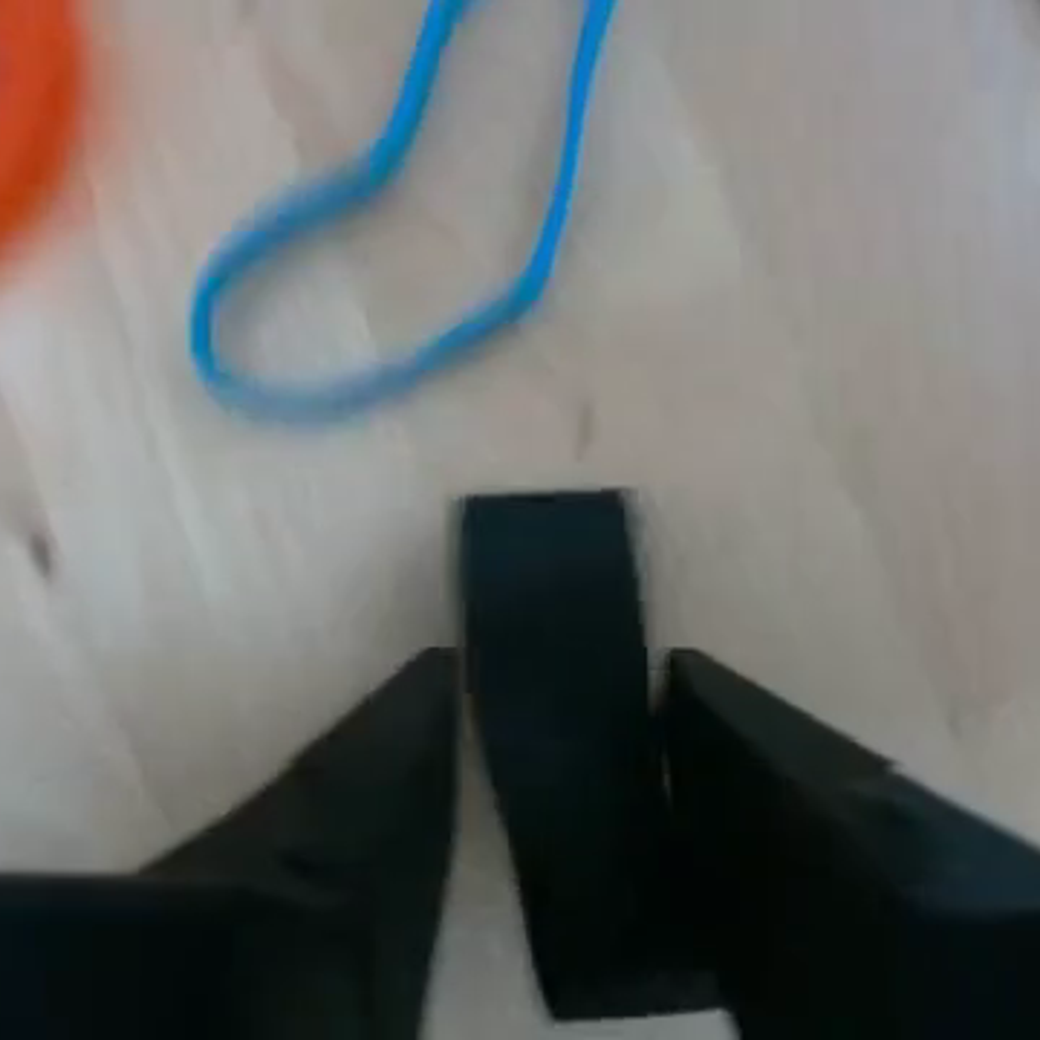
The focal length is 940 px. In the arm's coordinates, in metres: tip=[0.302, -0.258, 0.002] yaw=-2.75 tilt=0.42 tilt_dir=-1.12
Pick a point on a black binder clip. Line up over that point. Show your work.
Black binder clip: pixel (556, 625)
Where the gripper would land: (556, 692)
Gap right in the image ≈ 0.000 m
Gap up in the image ≈ 0.009 m
Image right, in the arm's axes = (cos(yaw), sin(yaw)) = (cos(-2.75), sin(-2.75)) = (-0.924, -0.382)
Image up, in the arm's axes = (-sin(yaw), cos(yaw)) = (0.382, -0.924)
Move = gap right · image right + gap up · image up = 0.000 · (-0.924, -0.382) + 0.009 · (0.382, -0.924) = (0.003, -0.008) m
Goal = tip + move = (0.302, -0.258) + (0.003, -0.008) = (0.305, -0.266) m
Length of the move = √(0.003² + (-0.008)²) = 0.009 m
Lined up already (within 0.02 m)? 0.009 < 0.02, so yes
